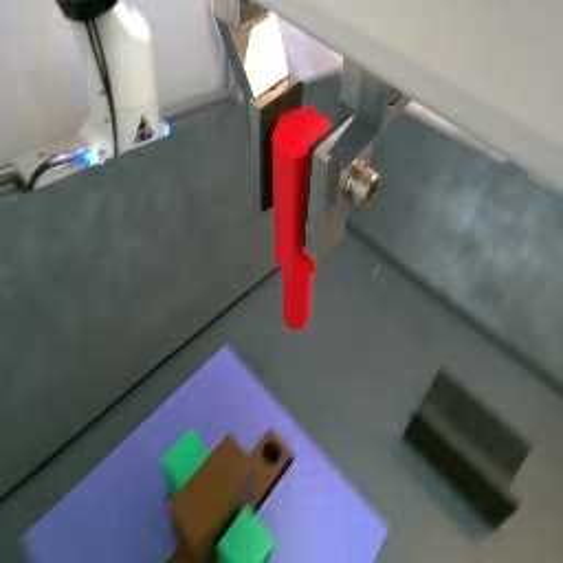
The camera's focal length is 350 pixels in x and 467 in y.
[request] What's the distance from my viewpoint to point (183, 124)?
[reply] 92.7 centimeters
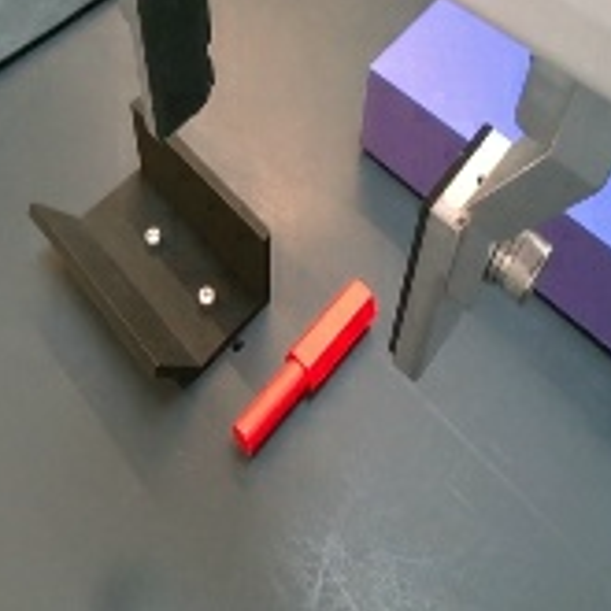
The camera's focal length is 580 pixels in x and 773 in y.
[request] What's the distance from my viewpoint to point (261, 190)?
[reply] 39.6 centimeters
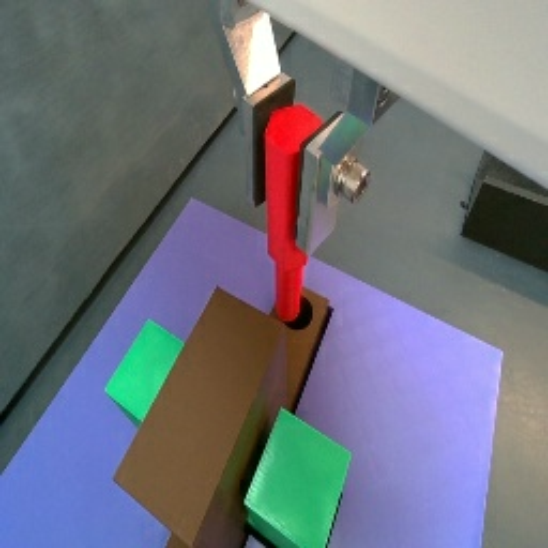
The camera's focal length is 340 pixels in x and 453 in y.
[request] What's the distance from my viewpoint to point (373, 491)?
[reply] 16.7 centimeters
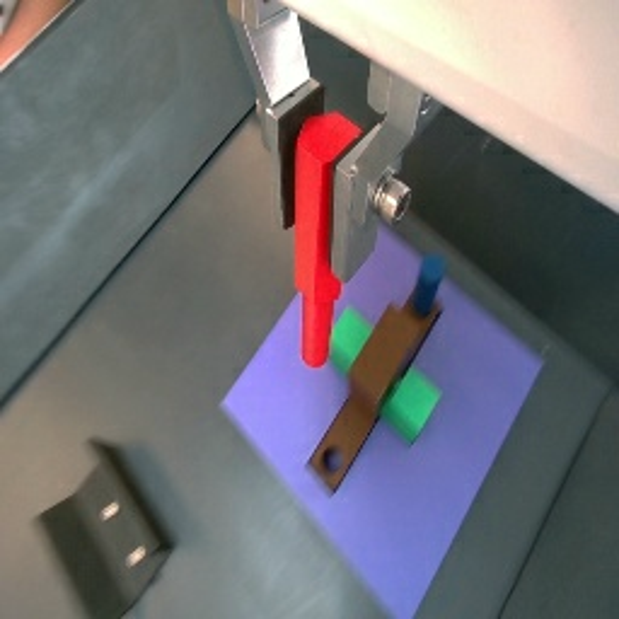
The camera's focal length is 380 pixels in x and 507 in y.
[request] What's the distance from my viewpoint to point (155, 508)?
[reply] 42.0 centimeters
